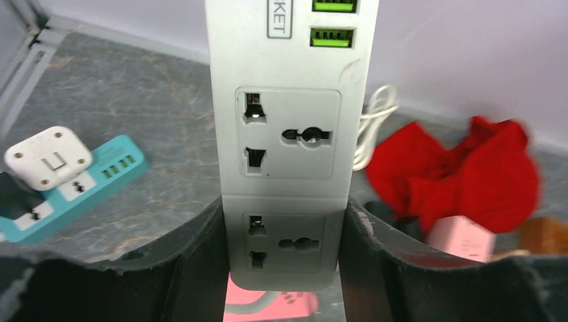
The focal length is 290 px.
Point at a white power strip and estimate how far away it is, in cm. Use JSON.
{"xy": [291, 47], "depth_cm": 8.7}
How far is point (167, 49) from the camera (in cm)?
46.7
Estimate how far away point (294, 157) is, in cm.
10.4
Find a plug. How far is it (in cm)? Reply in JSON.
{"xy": [50, 157], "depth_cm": 31.4}
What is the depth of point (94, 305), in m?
0.04
